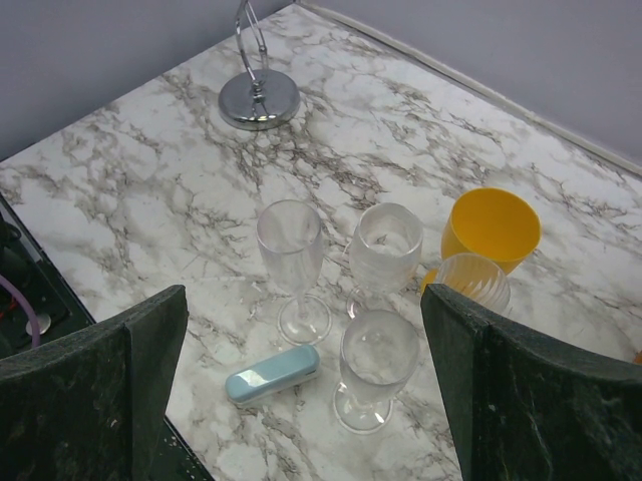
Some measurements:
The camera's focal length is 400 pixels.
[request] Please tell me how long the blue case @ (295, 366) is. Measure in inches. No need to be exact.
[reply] 4 inches
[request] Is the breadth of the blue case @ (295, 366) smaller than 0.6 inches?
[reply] no
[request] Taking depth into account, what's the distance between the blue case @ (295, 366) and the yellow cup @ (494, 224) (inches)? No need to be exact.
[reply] 10 inches
